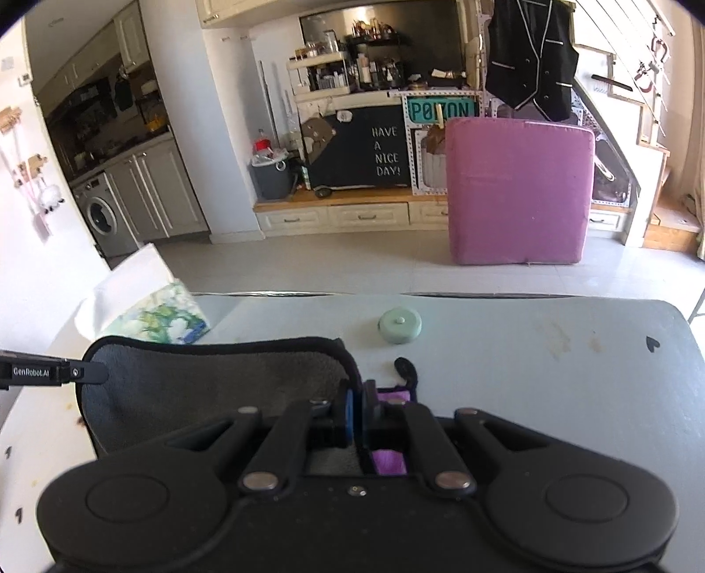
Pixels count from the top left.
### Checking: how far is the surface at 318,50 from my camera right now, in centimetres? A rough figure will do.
About 135 cm from the camera.

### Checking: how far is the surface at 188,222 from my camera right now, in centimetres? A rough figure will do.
About 216 cm from the camera.

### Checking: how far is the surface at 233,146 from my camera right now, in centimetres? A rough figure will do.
About 168 cm from the camera.

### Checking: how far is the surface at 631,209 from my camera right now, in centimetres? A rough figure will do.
About 141 cm from the camera.

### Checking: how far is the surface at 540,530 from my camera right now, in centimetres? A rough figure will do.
About 4 cm from the camera.

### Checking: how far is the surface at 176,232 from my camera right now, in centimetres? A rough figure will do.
About 225 cm from the camera.

